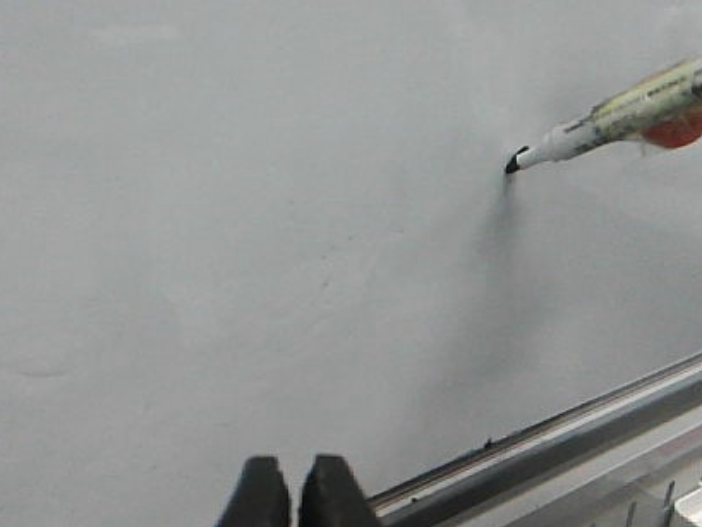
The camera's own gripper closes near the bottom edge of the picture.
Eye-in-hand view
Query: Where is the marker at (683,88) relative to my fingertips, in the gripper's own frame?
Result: 14.2 centimetres to the right / 2.8 centimetres up / 20.9 centimetres forward
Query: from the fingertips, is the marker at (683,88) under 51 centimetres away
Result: Yes
